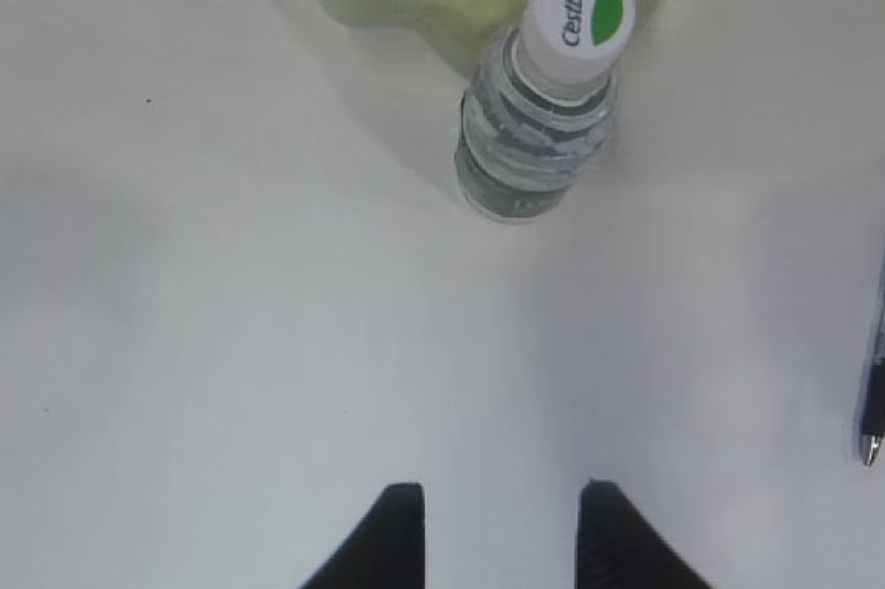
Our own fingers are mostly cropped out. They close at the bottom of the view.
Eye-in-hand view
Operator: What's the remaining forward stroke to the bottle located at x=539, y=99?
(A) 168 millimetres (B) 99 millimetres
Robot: (A) 168 millimetres
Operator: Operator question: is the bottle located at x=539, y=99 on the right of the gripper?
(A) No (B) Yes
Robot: (B) Yes
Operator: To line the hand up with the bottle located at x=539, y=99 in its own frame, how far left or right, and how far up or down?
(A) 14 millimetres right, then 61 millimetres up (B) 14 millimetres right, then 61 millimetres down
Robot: (A) 14 millimetres right, then 61 millimetres up
